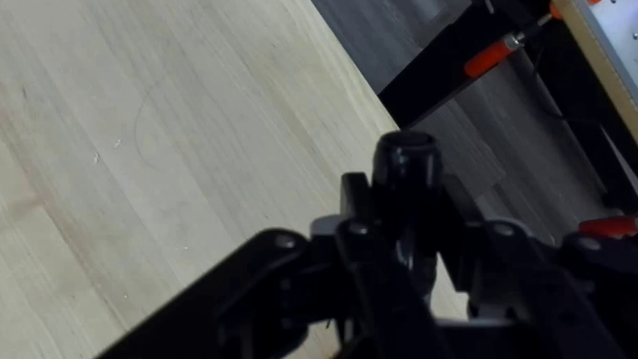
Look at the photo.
From where this photo was taken, how far away is the spot at pixel (x=535, y=63)? Give it in inches. Use a full sentence.
Answer:
Looking through the camera, the spot at pixel (x=535, y=63) is about 58.4 inches away.
From where this photo was taken, how far away is the spot at pixel (x=593, y=337)? Give it in inches. Use a full sentence.
Answer:
Looking through the camera, the spot at pixel (x=593, y=337) is about 3.4 inches away.
From where this photo was taken, how far away is the spot at pixel (x=102, y=51)? Give it in inches. Use a full sentence.
Answer:
Looking through the camera, the spot at pixel (x=102, y=51) is about 13.3 inches away.
From where this photo was taken, how far away is the spot at pixel (x=610, y=147)? Give it in inches. Use a full sentence.
Answer:
Looking through the camera, the spot at pixel (x=610, y=147) is about 56.4 inches away.
From where this photo was taken, how far away is the spot at pixel (x=166, y=248)? Give it in inches. Use a full sentence.
Answer:
Looking through the camera, the spot at pixel (x=166, y=248) is about 12.6 inches away.
From where this photo was taken, how far away is the spot at pixel (x=248, y=19)? Give it in inches. Use a full sentence.
Answer:
Looking through the camera, the spot at pixel (x=248, y=19) is about 14.7 inches away.
Is the spot at pixel (x=122, y=251) less than 26 inches away from where the picture was taken? Return a boolean.
Answer:
True
How far does the spot at pixel (x=102, y=51) sit from the spot at pixel (x=166, y=248)? Give it in inches. Use a full sentence.
Answer:
The straight-line distance between the spot at pixel (x=166, y=248) and the spot at pixel (x=102, y=51) is 5.5 inches.
